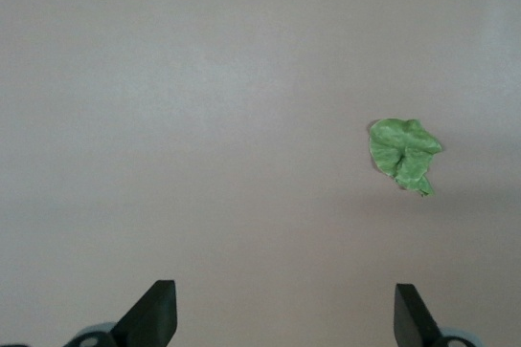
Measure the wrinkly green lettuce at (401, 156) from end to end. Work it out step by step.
Physical size ≈ 10.2 cm
Opposite edges: (395, 182), (410, 119)
Size in pixels = √((410 - 395)² + (182 - 119)²) = 65 px
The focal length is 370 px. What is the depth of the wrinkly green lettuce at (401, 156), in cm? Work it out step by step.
Depth = focal length × physical size / size in pixels = 370 × 10.2 / 65 = 58.1 cm
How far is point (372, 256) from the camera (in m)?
0.62
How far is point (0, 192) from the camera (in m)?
0.63
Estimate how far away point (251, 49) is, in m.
0.59
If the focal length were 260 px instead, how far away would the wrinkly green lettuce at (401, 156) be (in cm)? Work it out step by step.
Depth = focal length × physical size / size in pixels = 260 × 10.2 / 65 = 40.8 cm
